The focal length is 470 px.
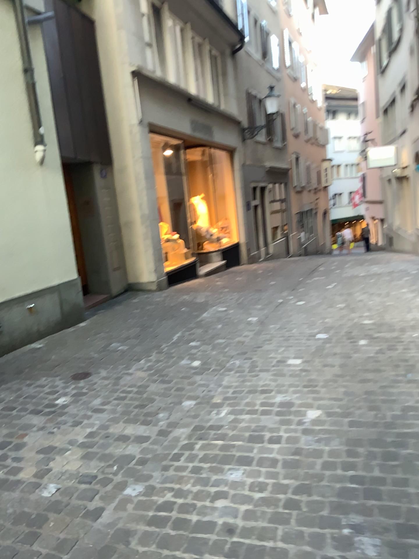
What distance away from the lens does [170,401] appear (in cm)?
323

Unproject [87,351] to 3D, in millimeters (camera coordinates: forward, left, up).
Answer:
(4438, 1155, -745)

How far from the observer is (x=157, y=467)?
2414 millimetres

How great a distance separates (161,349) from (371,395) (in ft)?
6.79

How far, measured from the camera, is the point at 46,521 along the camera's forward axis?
206cm

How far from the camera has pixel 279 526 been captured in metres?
1.88

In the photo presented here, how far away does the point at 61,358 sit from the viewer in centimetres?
429

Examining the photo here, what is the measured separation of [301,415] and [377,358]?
110 cm

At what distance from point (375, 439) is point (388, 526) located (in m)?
0.66

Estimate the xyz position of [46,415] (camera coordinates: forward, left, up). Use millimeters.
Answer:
(3137, 1096, -953)

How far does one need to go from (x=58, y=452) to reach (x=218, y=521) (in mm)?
1128

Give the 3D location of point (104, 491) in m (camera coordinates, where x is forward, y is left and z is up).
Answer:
(2.25, 0.50, -1.05)

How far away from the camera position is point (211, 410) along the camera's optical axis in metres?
3.03

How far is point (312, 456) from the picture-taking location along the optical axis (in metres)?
2.34

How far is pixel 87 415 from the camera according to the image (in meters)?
3.10

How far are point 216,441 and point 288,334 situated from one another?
2.09m

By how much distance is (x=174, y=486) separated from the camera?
223 cm
